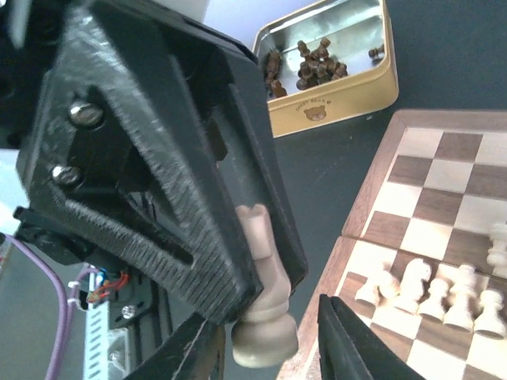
lateral delta fingertips to the board located at (x=450, y=174)
Right 147 mm.
Which side of the fingers is the small cream wooden pawn located at (x=264, y=333) on, and how far over?
Left 2 mm.
Is the gripper going to be short of the board located at (x=450, y=174) even after moving 300 mm in the direction it points? Answer yes or no.
No.
